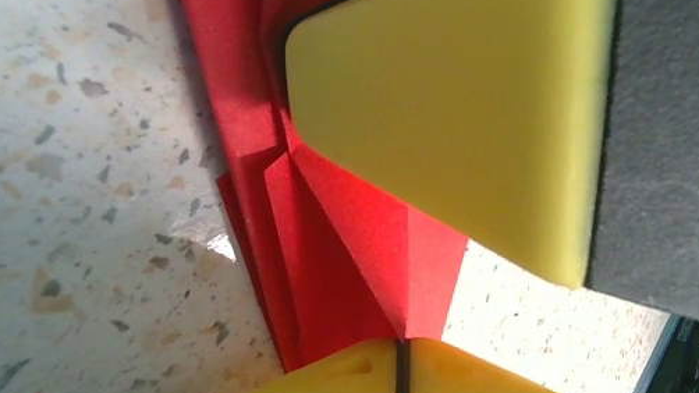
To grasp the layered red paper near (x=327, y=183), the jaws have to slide left.
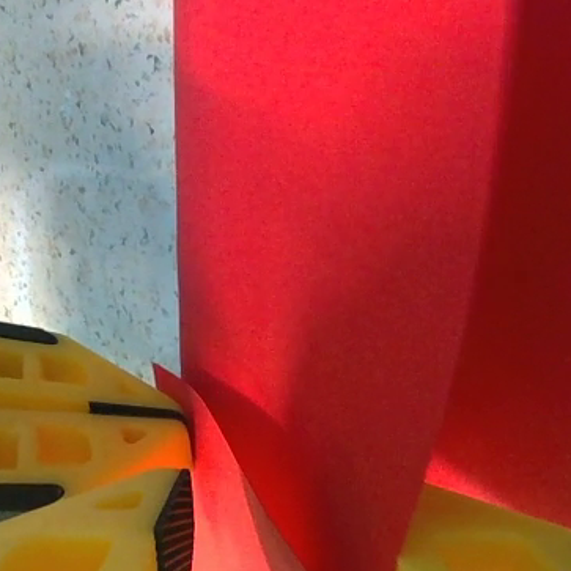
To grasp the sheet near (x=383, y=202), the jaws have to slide right.
